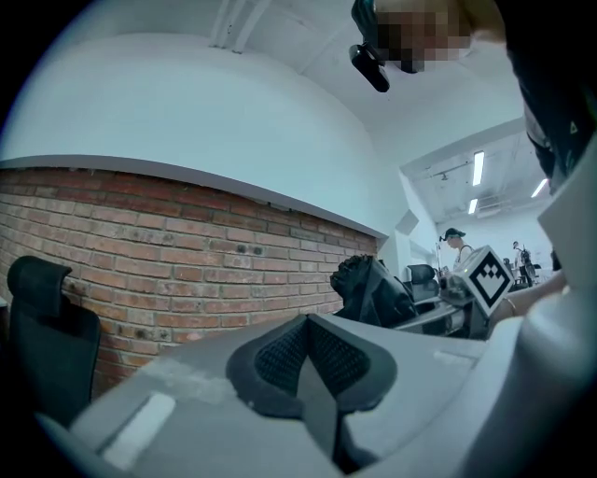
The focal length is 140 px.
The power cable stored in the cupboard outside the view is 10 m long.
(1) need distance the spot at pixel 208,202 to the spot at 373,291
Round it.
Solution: 24 inches
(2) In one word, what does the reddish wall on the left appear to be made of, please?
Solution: Brick
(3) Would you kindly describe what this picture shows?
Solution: A fisheye view from a gripper shows its dark jaws in front of a partly brick wall, with a black chair on the left, a person leaning in at the upper right, and other people in a bright room beyond.
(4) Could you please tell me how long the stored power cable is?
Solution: It is 10 m long.
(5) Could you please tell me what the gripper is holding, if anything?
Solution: The gripper doesn't appear to be holding anything.
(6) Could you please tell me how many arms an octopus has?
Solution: An octopus has eight arms.
